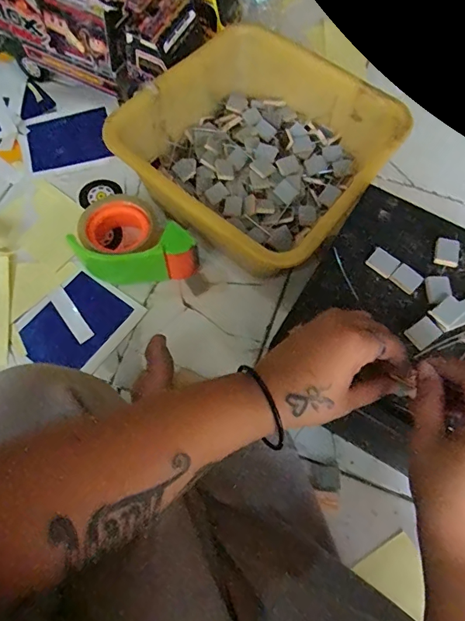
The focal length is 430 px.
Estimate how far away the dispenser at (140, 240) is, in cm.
51.4
